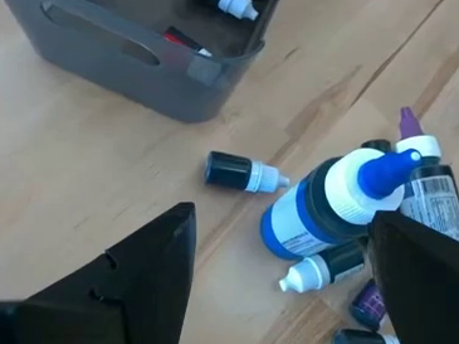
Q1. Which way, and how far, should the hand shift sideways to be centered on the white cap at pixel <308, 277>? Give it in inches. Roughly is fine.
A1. Right 1 inch

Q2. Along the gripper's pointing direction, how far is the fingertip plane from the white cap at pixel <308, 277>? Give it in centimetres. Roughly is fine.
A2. 9 centimetres

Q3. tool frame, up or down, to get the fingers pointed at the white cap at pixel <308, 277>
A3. Down

